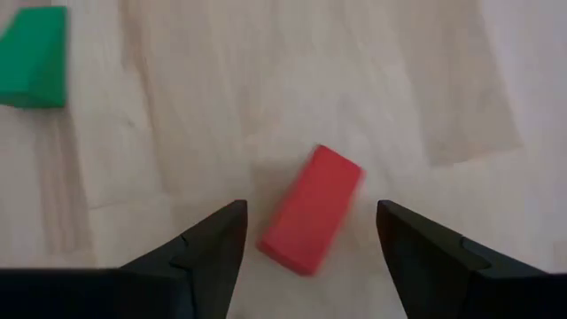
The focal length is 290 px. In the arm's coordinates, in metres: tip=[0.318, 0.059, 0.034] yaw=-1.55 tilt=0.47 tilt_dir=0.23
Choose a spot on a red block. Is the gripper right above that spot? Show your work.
Red block: pixel (312, 208)
Where the gripper would land: (313, 205)
Error right in the image ≈ -0.001 m
Error up in the image ≈ -0.001 m
Image right, in the arm's axes = (cos(yaw), sin(yaw)) = (cos(-1.55), sin(-1.55)) = (0.021, -1.000)
Image up, in the arm's axes = (-sin(yaw), cos(yaw)) = (1.000, 0.021)
Move = error right * image right + error up * image up = -0.001 * (0.021, -1.000) + (-0.001) * (1.000, 0.021) = (-0.001, 0.001) m
Goal = tip + move = (0.318, 0.059) + (-0.001, 0.001) = (0.317, 0.060) m
Distance to move = sqrt((-0.001)^2 + 0.001^2) = 0.001 m
Lined up (within 0.02 m)? 0.001 < 0.02, so yes
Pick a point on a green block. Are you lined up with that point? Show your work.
Green block: pixel (33, 58)
Where the gripper would land: (313, 205)
Error right in the image ≈ -0.146 m
Error up in the image ≈ 0.076 m
Image right, in the arm's axes = (cos(yaw), sin(yaw)) = (cos(-1.55), sin(-1.55)) = (0.021, -1.000)
Image up, in the arm's axes = (-sin(yaw), cos(yaw)) = (1.000, 0.021)
Move = error right * image right + error up * image up = -0.146 * (0.021, -1.000) + 0.076 * (1.000, 0.021) = (0.073, 0.148) m
Goal = tip + move = (0.318, 0.059) + (0.073, 0.148) = (0.391, 0.207) m
Distance to move = sqrt(0.073^2 + 0.148^2) = 0.165 m
Lined up (within 0.02 m)? 0.165 >= 0.02, so no
